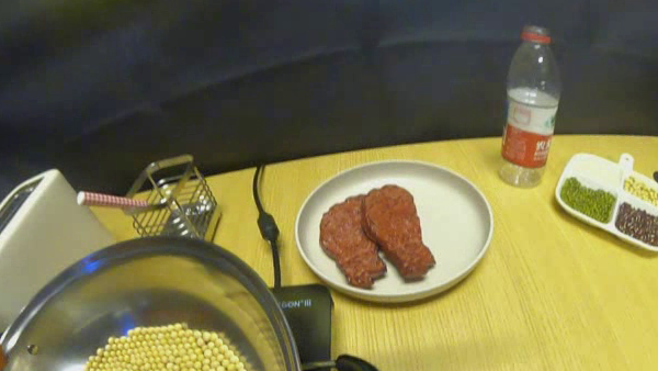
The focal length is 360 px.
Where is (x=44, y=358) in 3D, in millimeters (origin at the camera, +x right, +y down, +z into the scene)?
(-232, 138, 178)

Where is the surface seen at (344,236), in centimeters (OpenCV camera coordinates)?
(1.7, 6.0, 36.3)

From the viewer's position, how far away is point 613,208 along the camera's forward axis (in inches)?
12.86

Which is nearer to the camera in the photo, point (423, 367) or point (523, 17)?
point (423, 367)

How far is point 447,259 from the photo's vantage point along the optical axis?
335 millimetres

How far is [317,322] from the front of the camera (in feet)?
0.787

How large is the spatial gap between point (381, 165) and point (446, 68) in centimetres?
20.0

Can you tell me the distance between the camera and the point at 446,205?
1.316 feet

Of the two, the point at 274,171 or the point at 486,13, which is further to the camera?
the point at 274,171

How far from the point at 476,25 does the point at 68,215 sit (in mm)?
583

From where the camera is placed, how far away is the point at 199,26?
0.415 meters

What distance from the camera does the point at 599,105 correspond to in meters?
0.467

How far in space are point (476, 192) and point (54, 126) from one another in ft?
2.019

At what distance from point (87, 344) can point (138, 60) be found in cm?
41.0

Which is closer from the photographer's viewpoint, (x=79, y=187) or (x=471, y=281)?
(x=471, y=281)

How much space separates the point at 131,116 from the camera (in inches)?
18.52

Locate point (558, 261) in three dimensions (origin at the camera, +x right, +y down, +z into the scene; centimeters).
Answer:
(24.1, 7.7, 30.4)

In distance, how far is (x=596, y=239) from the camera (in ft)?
1.029

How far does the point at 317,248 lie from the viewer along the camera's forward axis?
1.219 feet

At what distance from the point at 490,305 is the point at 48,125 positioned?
66.2 centimetres

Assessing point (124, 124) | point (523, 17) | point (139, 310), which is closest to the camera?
point (139, 310)

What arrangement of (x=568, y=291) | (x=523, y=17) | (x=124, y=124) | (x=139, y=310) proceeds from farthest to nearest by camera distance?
(x=124, y=124), (x=523, y=17), (x=568, y=291), (x=139, y=310)

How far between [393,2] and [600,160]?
0.378 metres
